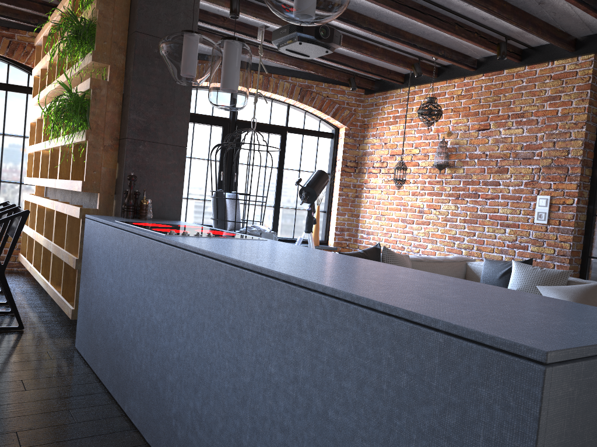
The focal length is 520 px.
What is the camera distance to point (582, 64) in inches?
179

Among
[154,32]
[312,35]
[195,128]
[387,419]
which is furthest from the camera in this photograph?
[195,128]

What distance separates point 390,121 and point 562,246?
8.75 ft

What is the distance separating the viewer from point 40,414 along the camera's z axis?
7.44 ft

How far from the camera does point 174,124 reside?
3.44 meters

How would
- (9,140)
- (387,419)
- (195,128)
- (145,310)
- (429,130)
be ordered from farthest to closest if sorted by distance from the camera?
(195,128) → (9,140) → (429,130) → (145,310) → (387,419)

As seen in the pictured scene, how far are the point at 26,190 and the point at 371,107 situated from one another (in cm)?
3874

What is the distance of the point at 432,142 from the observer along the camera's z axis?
5.88 m

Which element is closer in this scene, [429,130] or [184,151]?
[184,151]

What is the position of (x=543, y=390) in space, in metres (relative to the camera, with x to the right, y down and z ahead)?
(0.36, 0.24, 0.75)

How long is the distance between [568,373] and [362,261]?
1.09 metres

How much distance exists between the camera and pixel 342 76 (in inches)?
250

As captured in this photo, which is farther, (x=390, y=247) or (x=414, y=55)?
(x=390, y=247)

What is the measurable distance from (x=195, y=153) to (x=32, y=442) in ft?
140

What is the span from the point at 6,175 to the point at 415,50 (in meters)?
40.4

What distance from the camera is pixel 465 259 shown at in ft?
16.7

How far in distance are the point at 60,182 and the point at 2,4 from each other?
7.06 ft

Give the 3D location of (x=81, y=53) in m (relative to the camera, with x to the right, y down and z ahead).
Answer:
(-1.48, -1.18, 3.52)

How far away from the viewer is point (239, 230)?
16.3 feet

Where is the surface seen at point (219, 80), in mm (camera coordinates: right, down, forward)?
(-374, -694, 2448)

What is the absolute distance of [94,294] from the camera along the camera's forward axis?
2.89 metres

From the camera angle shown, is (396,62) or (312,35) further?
(396,62)

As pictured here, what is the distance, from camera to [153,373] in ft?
6.77
